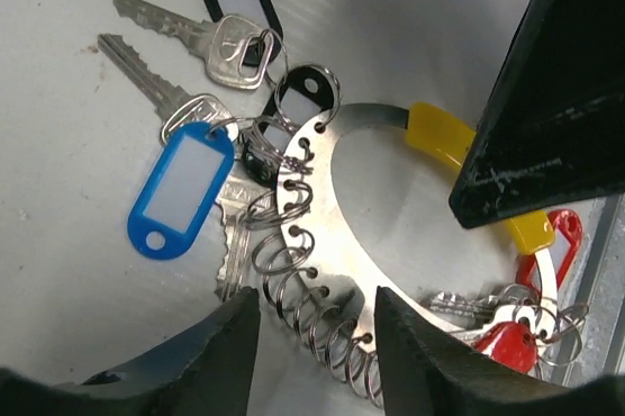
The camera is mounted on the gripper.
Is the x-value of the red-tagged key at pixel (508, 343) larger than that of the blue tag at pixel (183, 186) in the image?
yes
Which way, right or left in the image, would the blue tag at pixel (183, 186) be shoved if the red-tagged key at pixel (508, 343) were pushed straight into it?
left
